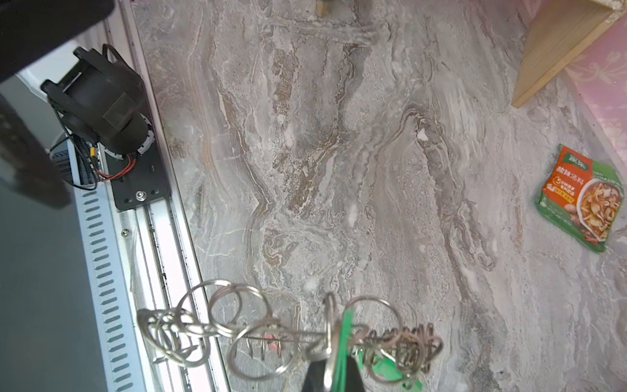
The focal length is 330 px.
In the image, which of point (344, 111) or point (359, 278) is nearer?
point (359, 278)

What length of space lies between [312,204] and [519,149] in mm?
370

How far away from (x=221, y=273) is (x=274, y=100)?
26.5cm

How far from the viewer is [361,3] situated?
61.4cm

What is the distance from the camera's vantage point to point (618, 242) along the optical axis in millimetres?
510

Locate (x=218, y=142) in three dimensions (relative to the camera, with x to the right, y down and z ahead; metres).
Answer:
(-0.143, -0.078, 0.513)

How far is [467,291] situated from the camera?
1.552ft

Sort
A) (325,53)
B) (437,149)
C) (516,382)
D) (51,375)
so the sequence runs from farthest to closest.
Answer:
1. (325,53)
2. (437,149)
3. (516,382)
4. (51,375)

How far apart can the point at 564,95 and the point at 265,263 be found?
23.97 inches

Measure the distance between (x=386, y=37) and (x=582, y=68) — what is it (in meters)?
0.379

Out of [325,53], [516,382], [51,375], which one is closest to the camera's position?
[51,375]

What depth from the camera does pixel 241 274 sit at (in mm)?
461

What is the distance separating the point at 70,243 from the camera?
0.457 meters

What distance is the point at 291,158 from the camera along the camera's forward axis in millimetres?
515

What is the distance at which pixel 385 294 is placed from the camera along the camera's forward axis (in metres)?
0.465

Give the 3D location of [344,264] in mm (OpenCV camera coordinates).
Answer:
(46, 91, 473)

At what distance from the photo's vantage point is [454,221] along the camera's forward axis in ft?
1.649

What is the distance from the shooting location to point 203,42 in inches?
22.15

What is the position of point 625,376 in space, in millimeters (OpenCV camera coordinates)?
(447, 241, 452)

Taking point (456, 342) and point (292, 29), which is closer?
point (456, 342)

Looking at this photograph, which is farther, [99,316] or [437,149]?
[437,149]

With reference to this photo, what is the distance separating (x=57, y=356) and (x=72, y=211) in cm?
16.9

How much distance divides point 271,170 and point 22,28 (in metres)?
0.392
